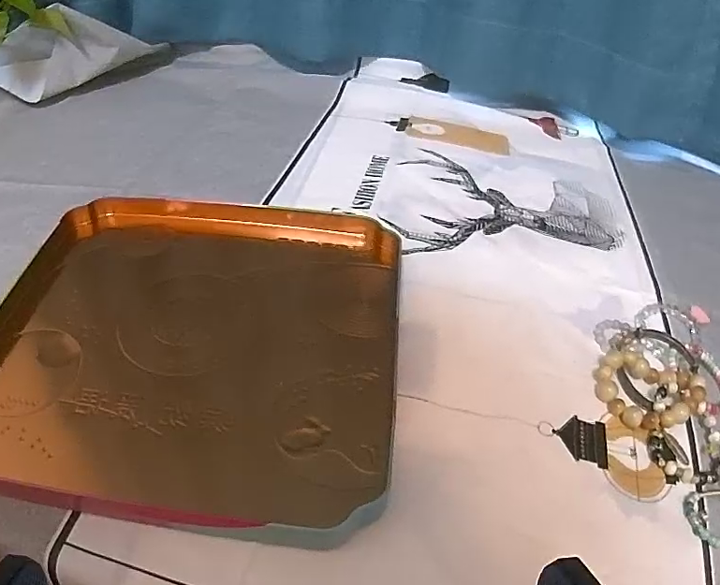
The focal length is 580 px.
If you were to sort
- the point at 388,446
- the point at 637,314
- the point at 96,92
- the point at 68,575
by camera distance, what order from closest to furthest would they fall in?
the point at 68,575 → the point at 388,446 → the point at 637,314 → the point at 96,92

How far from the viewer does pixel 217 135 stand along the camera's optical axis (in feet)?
1.833

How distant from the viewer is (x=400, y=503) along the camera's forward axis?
256 millimetres

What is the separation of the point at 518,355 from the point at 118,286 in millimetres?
262

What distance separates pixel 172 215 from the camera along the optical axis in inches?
16.72

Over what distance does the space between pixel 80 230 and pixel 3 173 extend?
180mm

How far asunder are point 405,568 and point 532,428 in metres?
0.112

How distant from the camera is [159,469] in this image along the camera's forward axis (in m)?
0.258

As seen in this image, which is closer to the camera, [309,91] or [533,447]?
[533,447]

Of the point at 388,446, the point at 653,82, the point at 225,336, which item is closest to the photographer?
the point at 388,446

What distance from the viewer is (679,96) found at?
0.577 metres

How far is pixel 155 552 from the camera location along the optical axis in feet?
0.730

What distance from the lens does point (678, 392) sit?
31.6 centimetres

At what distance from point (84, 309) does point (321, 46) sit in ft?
1.592

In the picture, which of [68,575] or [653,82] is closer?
[68,575]

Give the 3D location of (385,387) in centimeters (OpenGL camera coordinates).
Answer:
(1.4, -5.2, -31.1)

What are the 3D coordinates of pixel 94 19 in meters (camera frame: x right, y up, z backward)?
(-0.316, 0.361, -0.616)

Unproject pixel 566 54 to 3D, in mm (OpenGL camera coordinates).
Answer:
(249, 288, -616)

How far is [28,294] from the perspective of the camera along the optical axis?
34.3 cm

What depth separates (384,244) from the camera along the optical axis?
0.408 metres

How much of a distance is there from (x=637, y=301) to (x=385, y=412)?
23.2 centimetres

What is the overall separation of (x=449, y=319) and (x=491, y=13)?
0.418 metres

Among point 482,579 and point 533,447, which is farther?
point 533,447
